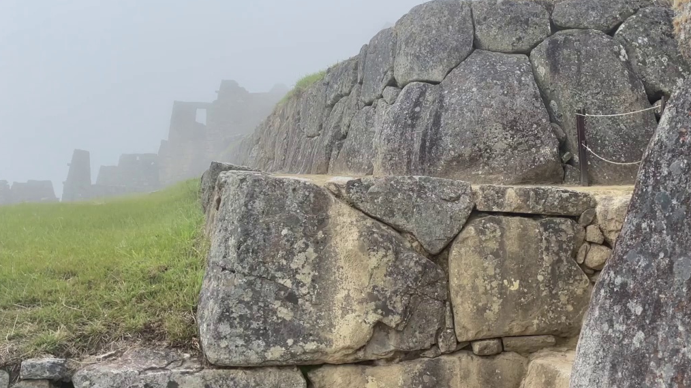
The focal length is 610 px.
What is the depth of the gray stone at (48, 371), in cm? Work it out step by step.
Endpoints: (20, 370), (71, 373)
Physical size ~ 30.7 cm
Size in pixels = sqrt((71 - 20)**2 + (373 - 370)**2) = 51 px
Depth = focal length * physical size / size in pixels = 610 * 30.7 / 51 = 367.2 cm
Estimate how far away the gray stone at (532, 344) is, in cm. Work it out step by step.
Endpoints: (502, 346), (556, 343)
Physical size ~ 38.4 cm
Size in pixels = sqrt((556 - 502)**2 + (346 - 343)**2) = 54 px
Depth = focal length * physical size / size in pixels = 610 * 38.4 / 54 = 433.8 cm
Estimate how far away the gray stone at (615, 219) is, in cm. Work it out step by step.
Endpoints: (627, 192), (612, 246)
Physical size ~ 41.9 cm
Size in pixels = sqrt((627 - 612)**2 + (246 - 192)**2) = 56 px
Depth = focal length * physical size / size in pixels = 610 * 41.9 / 56 = 456.4 cm
